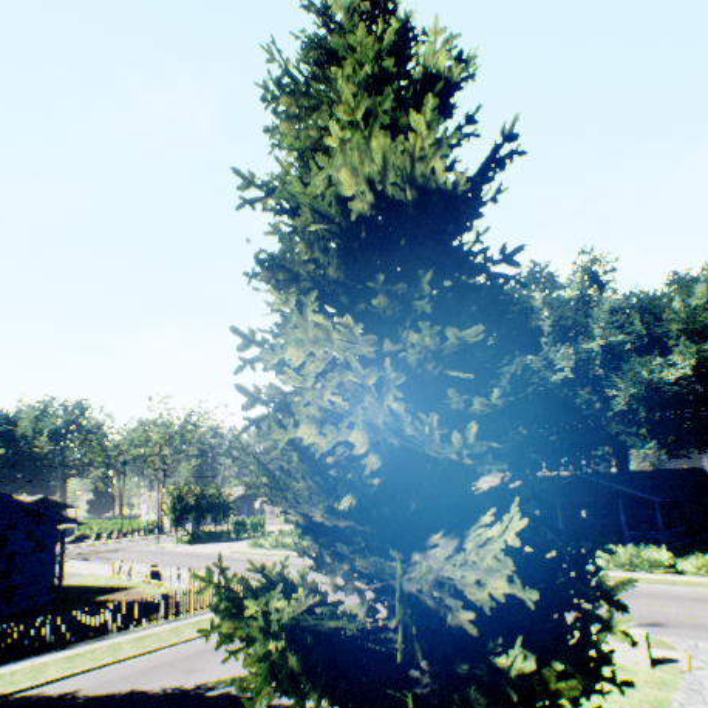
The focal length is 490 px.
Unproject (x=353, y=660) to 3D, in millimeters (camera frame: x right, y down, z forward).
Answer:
(-27, 4705, 7314)

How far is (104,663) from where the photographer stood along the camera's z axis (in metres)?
15.8

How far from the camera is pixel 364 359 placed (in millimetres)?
10155

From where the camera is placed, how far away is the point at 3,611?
2105cm

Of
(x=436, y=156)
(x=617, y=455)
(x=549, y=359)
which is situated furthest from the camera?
(x=617, y=455)

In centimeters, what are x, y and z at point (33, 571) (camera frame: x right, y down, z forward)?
(-1593, 1079, 2268)

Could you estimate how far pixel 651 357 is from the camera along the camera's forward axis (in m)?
51.4

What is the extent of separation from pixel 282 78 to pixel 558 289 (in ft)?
115

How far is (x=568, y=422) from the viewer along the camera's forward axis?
3522 cm

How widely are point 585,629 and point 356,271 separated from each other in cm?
646

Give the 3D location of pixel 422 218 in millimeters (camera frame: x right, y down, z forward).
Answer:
(1123, -2258, 8649)

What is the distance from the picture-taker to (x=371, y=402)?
23.3 ft

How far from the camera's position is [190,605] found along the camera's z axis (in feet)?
74.0

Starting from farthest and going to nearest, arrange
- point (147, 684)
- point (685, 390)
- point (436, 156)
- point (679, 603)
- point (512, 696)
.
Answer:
point (685, 390), point (679, 603), point (147, 684), point (436, 156), point (512, 696)

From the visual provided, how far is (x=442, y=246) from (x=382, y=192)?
1556 millimetres

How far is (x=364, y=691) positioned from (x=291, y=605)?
5.35 ft

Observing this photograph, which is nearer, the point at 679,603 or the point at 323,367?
the point at 323,367

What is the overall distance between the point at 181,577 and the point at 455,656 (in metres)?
27.1

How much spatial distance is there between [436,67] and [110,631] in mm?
22895

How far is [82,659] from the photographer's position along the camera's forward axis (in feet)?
53.3

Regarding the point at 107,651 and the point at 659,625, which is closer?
the point at 107,651

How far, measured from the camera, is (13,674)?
48.9ft

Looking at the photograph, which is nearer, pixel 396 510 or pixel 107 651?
pixel 396 510
